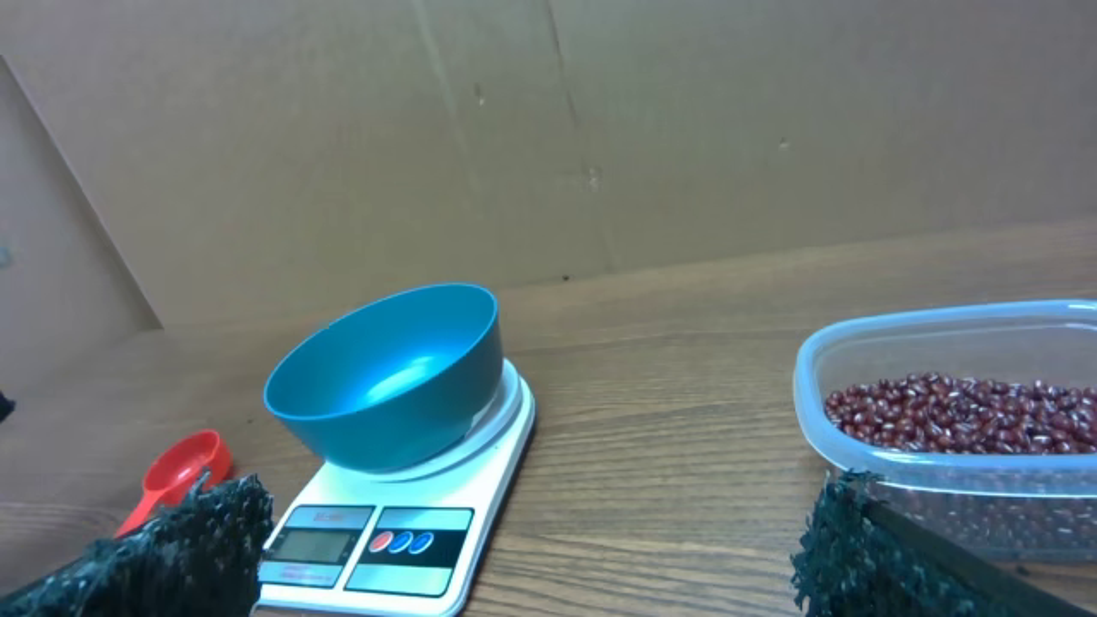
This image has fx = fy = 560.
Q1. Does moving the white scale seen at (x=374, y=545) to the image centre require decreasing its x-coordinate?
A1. No

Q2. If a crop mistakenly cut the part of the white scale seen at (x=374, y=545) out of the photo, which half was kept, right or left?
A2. Right

